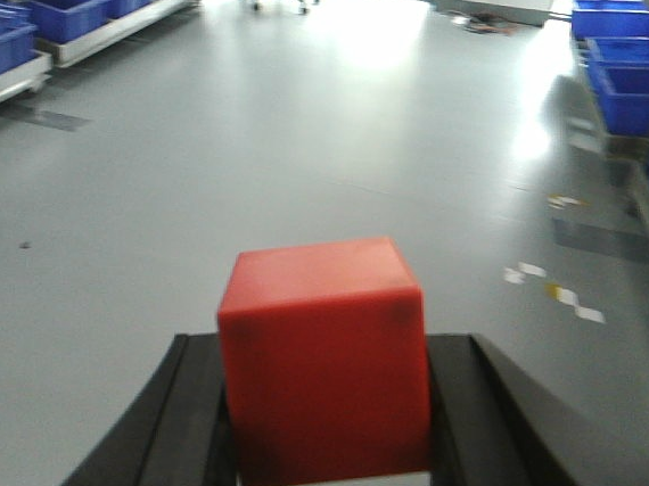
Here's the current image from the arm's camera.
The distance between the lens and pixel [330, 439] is 0.10 metres.
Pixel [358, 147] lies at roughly 2.40 metres from the camera.
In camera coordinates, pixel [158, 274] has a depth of 1.64 metres.
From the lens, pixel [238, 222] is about 1.88 metres away.
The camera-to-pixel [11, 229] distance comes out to 1.76 metres.
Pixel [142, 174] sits 2.08 metres from the camera.
